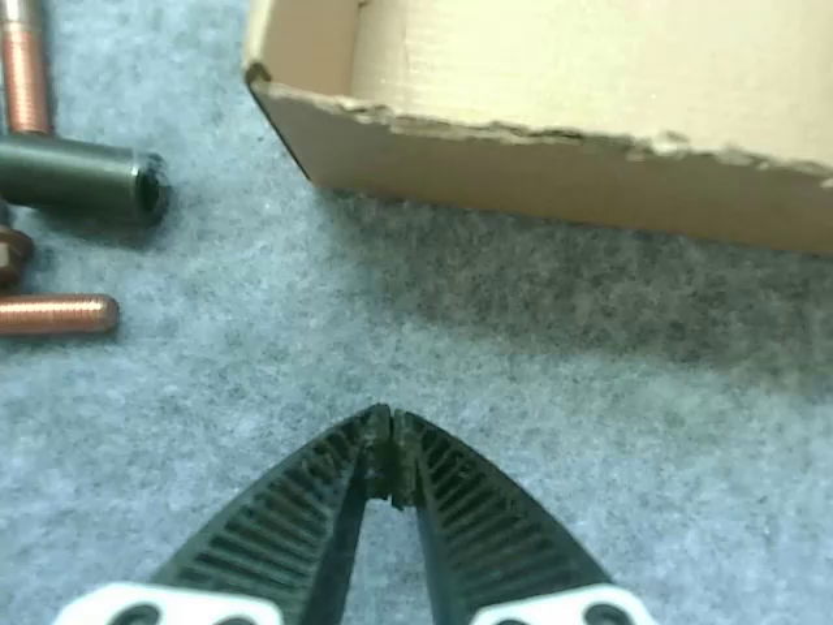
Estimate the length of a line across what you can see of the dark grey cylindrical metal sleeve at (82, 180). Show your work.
Real span: about 1.7 cm
Opposite edges: (77, 214), (88, 143)
Span in the image = sqrt((88 - 77)^2 + (214 - 143)^2) = 72 px
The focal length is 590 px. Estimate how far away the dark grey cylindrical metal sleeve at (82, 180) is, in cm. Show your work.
Depth = focal length * real span / span in the image = 590 * 1.7 / 72 = 13.9 cm
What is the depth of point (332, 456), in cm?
10.9
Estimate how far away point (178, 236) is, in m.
0.14
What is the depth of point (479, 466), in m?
0.11
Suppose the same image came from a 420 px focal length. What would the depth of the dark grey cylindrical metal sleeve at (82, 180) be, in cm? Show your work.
Depth = focal length * real span / span in the image = 420 * 1.7 / 72 = 9.9 cm
